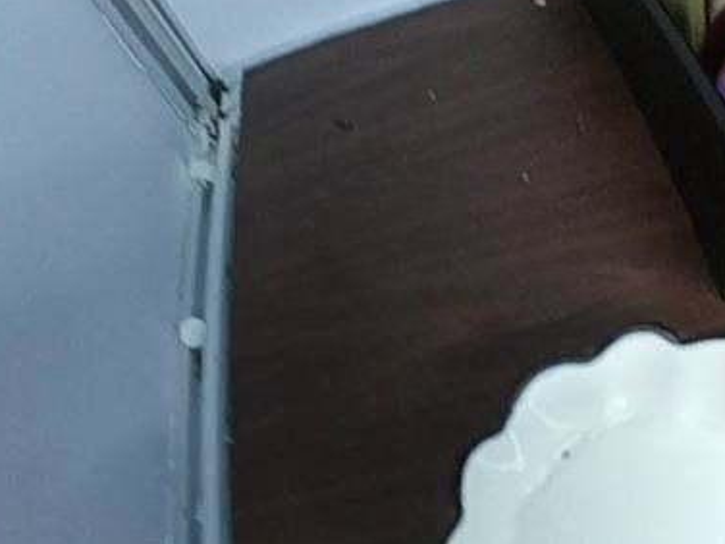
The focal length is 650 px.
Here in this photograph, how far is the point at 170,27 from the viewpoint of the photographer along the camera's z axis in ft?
1.397

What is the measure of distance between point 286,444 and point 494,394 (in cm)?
9.1

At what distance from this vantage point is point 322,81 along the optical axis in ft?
1.291

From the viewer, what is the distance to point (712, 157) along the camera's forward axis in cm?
20.3

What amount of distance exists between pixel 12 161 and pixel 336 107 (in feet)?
0.606

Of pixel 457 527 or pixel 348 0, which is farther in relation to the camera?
pixel 348 0

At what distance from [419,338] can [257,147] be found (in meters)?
0.172

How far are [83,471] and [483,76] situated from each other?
28.3cm

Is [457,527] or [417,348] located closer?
[457,527]

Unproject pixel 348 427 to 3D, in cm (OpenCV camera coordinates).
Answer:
(-0.6, 6.4, 26.3)

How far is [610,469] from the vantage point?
19.7cm

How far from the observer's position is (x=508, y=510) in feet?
0.621

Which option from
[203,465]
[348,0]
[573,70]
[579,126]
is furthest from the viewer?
[348,0]

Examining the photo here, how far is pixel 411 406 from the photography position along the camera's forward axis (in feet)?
0.845

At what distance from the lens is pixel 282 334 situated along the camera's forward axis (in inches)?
11.79

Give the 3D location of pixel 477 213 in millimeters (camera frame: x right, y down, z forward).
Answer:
(53, -28, 298)

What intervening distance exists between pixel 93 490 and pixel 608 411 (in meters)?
0.209

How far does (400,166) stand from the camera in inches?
13.00

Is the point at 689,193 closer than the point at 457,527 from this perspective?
No

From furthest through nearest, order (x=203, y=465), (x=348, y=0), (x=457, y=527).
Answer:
1. (x=348, y=0)
2. (x=203, y=465)
3. (x=457, y=527)

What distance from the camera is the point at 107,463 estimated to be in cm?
26.4

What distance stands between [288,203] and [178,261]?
0.271 ft

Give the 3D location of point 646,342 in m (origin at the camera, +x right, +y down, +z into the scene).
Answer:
(0.089, 0.021, 0.189)
